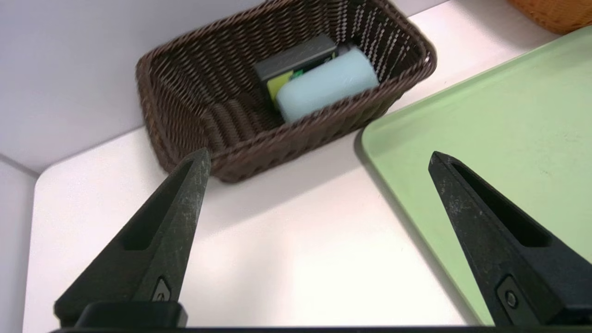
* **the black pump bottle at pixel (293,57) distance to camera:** 359 mm
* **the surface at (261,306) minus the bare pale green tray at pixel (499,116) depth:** -65 mm
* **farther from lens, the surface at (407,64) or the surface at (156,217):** the surface at (407,64)
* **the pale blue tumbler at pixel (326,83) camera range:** 327 mm
